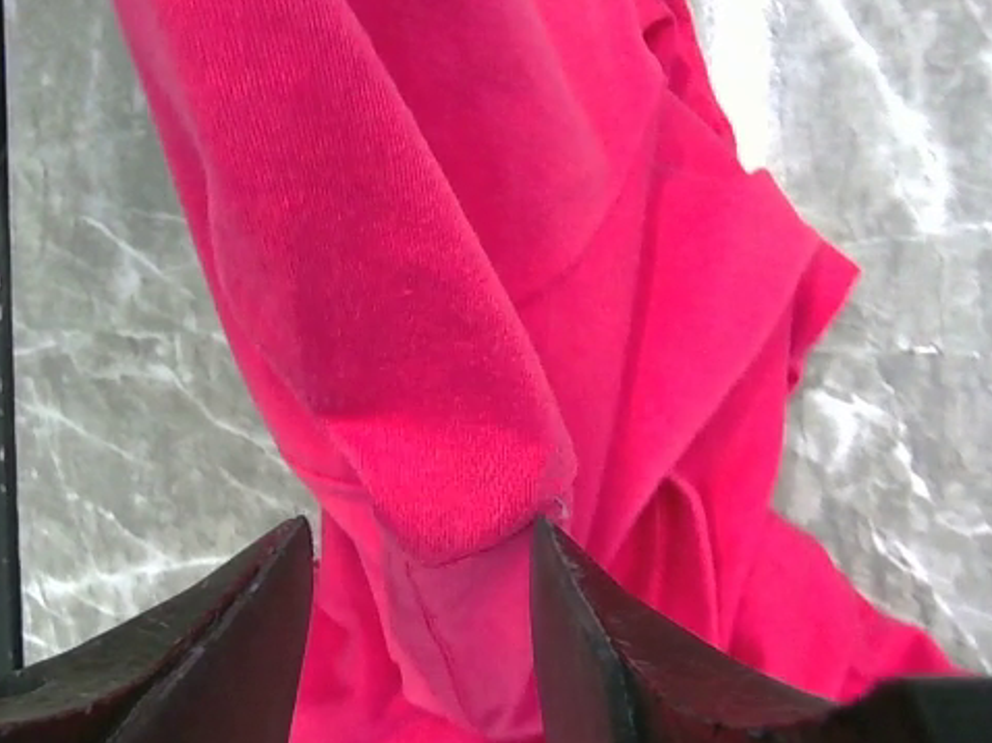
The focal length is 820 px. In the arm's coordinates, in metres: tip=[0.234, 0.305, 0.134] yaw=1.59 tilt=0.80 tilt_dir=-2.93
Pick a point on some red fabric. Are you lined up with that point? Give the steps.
Red fabric: pixel (432, 102)
Spot straight below the gripper: (416, 541)
Offset right in the picture ~ 0.002 m
Offset up in the picture ~ 0.077 m
Picture right, in the arm's axes = (cos(yaw), sin(yaw)) = (cos(1.59), sin(1.59)) = (-0.019, 1.000)
Picture up, in the arm's axes = (-sin(yaw), cos(yaw)) = (-1.000, -0.019)
Move = offset right * picture right + offset up * picture up = 0.002 * (-0.019, 1.000) + 0.077 * (-1.000, -0.019) = (-0.077, 0.001) m
New position = tip + move = (0.234, 0.305) + (-0.077, 0.001) = (0.157, 0.306) m
Distance to move = sqrt((-0.077)**2 + 0.001**2) = 0.077 m
Lined up (within 0.02 m)? 0.077 >= 0.02, so no
